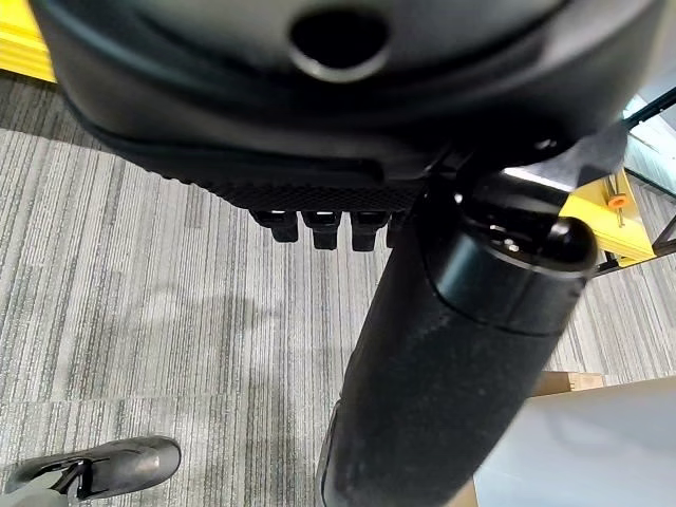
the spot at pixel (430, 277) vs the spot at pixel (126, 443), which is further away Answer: The spot at pixel (126, 443).
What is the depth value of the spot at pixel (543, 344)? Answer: 63 mm.
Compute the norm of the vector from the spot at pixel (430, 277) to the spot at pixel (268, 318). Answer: 560 mm.
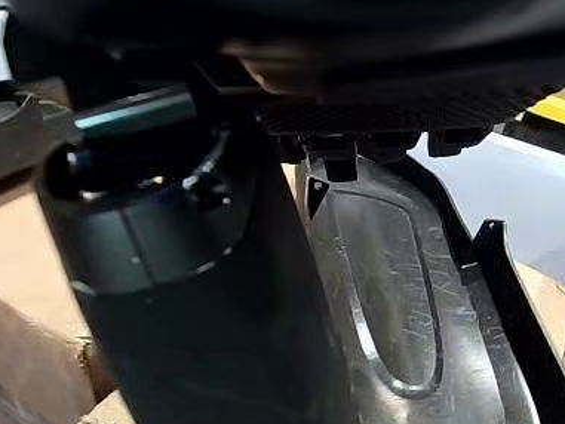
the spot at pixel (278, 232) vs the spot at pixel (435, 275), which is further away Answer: The spot at pixel (435, 275).
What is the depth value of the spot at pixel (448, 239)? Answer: 286 mm.
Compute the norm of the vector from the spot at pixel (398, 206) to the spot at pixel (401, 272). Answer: 60 mm.
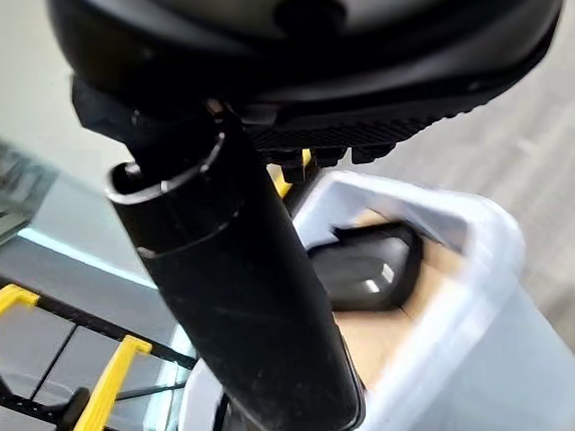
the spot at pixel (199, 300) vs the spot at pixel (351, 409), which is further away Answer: The spot at pixel (351, 409).
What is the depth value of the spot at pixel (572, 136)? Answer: 758 mm.
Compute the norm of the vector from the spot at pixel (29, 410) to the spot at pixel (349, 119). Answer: 1503 mm.
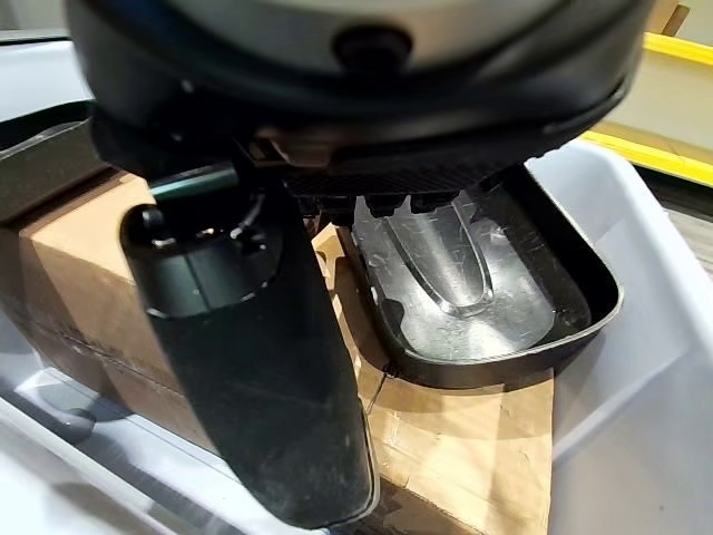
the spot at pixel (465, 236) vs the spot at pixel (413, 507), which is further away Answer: The spot at pixel (465, 236).
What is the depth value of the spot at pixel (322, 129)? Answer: 51 mm.
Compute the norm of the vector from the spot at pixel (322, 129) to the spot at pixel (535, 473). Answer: 190 mm.
